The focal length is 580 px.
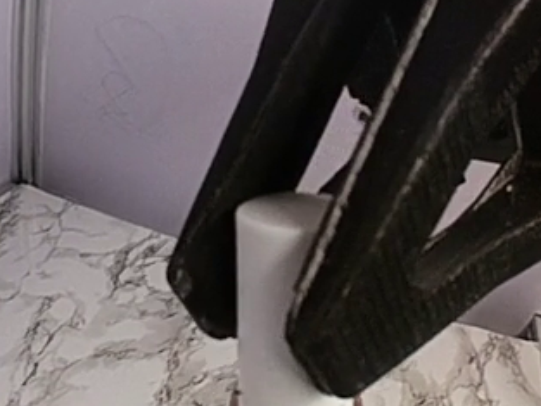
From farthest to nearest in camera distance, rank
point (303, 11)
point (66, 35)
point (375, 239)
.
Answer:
1. point (66, 35)
2. point (303, 11)
3. point (375, 239)

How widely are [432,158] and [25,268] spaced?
2.041ft

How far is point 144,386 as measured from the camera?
0.502 m

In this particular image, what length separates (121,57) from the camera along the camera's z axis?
693 millimetres

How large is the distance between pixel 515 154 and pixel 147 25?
63.2 centimetres

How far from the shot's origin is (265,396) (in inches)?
2.91

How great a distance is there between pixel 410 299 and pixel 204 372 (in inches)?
19.30

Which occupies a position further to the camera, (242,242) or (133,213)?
(133,213)

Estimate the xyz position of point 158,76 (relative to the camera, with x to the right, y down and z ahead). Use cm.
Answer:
(-13.7, -15.2, 69.0)

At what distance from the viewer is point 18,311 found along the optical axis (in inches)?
21.59

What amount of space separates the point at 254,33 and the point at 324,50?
0.575 metres

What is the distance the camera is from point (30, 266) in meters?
0.613

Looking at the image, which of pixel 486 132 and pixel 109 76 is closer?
pixel 486 132

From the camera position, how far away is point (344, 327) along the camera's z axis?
64 millimetres

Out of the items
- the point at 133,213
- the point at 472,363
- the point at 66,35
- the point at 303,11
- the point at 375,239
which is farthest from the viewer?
the point at 133,213

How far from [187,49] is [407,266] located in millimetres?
635

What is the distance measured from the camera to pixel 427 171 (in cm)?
6.4

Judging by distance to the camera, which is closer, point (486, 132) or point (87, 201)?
point (486, 132)

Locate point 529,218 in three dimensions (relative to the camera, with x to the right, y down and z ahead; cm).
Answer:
(4.0, 0.3, 8.4)

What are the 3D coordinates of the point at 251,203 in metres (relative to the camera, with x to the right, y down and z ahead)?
(-0.002, 0.000, 0.073)

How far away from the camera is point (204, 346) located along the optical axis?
0.562 m

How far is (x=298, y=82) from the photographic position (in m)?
0.080

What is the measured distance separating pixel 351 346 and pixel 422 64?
3.4 centimetres
